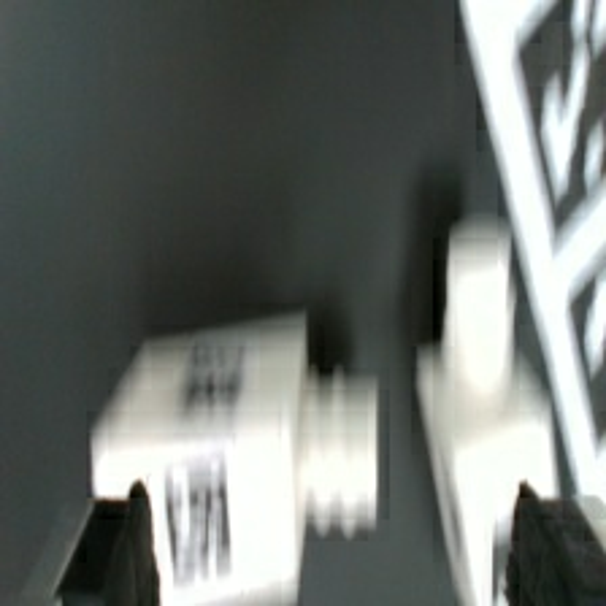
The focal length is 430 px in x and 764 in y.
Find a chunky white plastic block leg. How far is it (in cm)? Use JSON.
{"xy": [231, 436], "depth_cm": 13.5}
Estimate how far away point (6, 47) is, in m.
0.143
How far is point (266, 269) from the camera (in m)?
0.166
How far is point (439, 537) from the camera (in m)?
0.197
